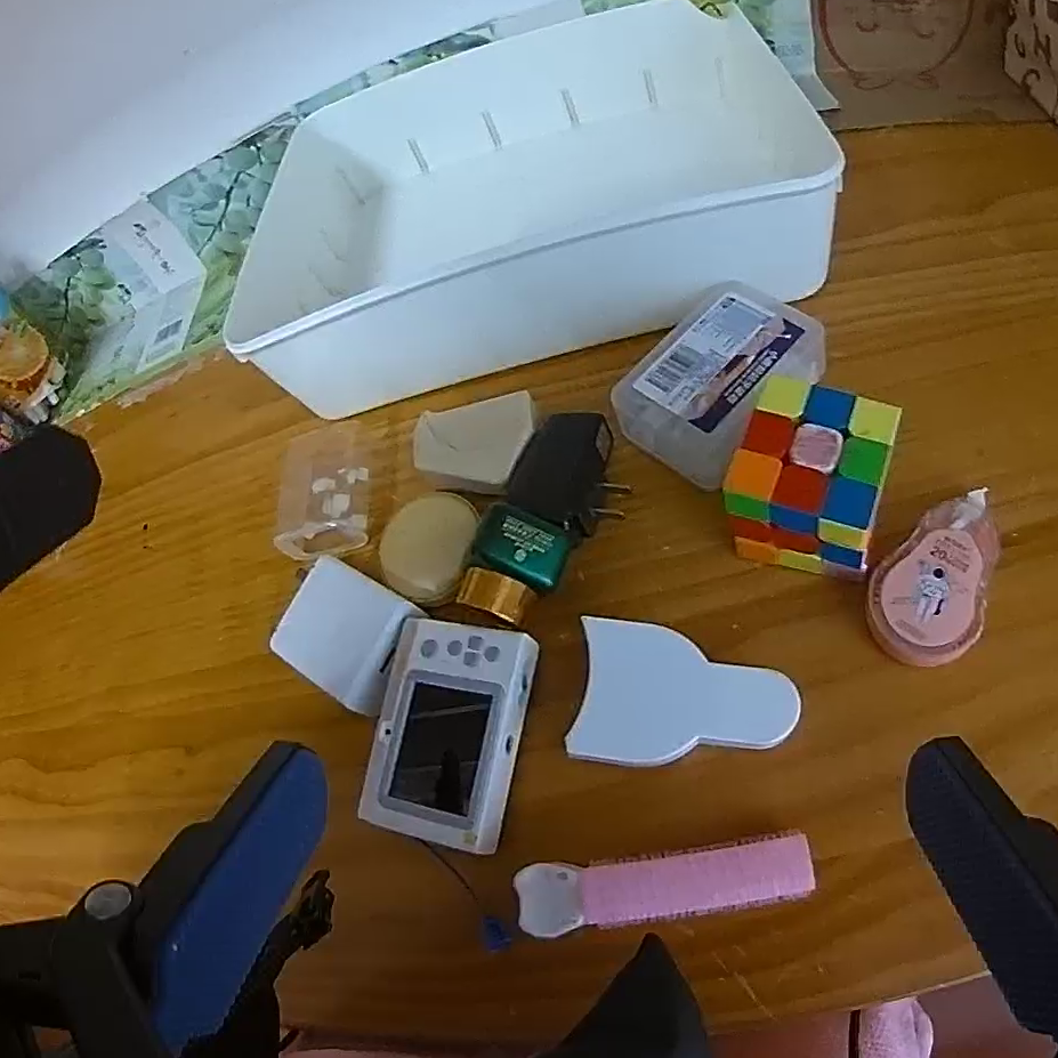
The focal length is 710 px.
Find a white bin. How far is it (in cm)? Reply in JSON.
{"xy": [547, 192], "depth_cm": 41.2}
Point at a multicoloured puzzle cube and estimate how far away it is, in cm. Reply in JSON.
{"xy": [807, 475], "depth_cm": 23.5}
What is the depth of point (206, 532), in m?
0.363
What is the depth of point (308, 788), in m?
0.100
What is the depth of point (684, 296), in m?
0.314
